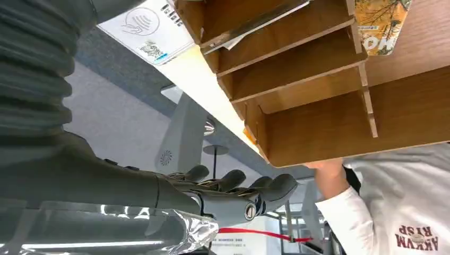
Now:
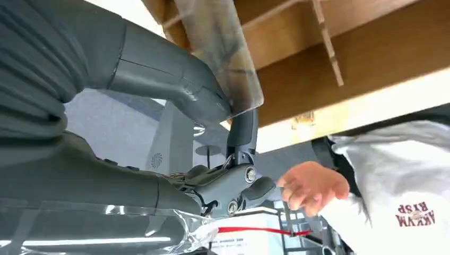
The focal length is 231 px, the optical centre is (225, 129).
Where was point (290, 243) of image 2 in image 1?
[288, 248]
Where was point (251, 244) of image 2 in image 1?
[249, 245]
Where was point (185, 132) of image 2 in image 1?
[196, 129]
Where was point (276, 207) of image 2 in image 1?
[278, 211]
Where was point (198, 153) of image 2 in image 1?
[206, 152]
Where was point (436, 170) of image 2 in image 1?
[447, 197]
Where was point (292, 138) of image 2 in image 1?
hidden
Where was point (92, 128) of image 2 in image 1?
[105, 119]
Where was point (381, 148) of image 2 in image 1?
[394, 167]
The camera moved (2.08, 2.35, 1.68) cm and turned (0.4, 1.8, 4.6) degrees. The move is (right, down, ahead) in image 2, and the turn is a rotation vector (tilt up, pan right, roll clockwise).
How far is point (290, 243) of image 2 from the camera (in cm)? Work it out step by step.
In image 1: (288, 248)
Lens distortion: small
Without the rotation = (288, 248) rotated by (-0.4, -1.8, -4.6) degrees = (290, 244)
Parallax in y = 244 - 243 = 1 px, too small to triangulate
Estimated depth ≈ 533.5 cm
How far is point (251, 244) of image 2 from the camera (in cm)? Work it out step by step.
In image 1: (249, 245)
Lens distortion: small
Without the rotation = (249, 245) rotated by (-0.4, -1.8, -4.6) degrees = (251, 245)
Parallax in y = 245 - 244 = 1 px, too small to triangulate
Estimated depth ≈ 472.2 cm
